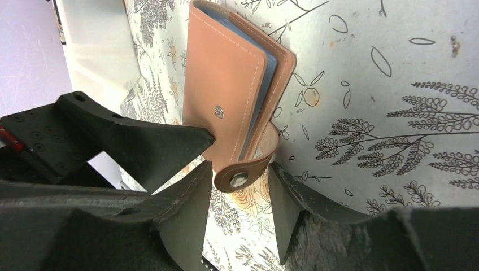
How far do I need to slide sideways to line up with the blue credit card in mm?
right: 16
How far to go forward till I'm level with the blue credit card in mm? Number only.
29
how far is the card holder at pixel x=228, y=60 in front of gripper along the direction its pointing
Report lengths in mm. Number only.
36
